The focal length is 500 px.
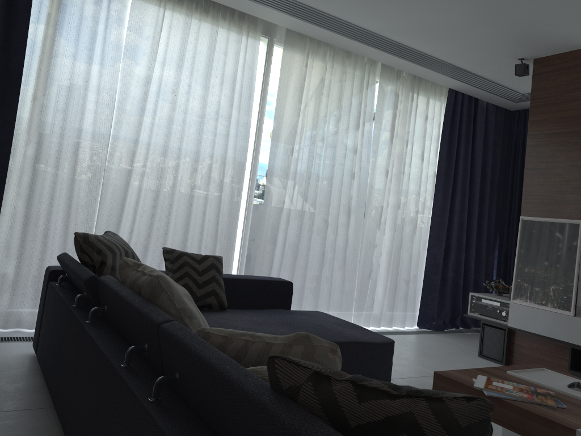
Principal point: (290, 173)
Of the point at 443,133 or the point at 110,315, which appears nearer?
the point at 110,315

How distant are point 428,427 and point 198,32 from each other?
142 inches

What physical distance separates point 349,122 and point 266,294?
1.90 metres

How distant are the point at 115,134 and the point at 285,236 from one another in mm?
1623

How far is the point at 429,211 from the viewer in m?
5.27

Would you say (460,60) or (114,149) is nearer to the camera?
(114,149)

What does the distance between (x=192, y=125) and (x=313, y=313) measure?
170 centimetres

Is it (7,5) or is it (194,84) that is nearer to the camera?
(7,5)

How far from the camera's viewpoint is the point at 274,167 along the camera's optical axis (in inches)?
168

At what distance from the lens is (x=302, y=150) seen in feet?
14.7

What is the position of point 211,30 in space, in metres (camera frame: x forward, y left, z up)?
(3.99, 0.63, 1.14)

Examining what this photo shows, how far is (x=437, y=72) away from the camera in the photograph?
16.1ft

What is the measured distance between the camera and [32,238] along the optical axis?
11.0ft

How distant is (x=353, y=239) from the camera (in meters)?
4.72

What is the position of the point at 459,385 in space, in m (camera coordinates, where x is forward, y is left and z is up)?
(2.14, -0.72, -0.91)

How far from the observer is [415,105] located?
5171 millimetres

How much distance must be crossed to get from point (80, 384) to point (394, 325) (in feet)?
12.4

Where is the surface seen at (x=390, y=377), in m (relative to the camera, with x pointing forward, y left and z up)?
(3.01, -0.60, -1.23)

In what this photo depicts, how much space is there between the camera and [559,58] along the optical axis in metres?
4.08

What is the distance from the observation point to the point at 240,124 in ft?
13.7

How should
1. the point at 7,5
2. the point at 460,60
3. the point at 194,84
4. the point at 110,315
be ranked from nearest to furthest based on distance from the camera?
the point at 110,315 < the point at 7,5 < the point at 194,84 < the point at 460,60

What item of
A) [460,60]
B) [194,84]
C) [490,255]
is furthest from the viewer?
[490,255]

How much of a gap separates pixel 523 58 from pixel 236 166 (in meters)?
2.61
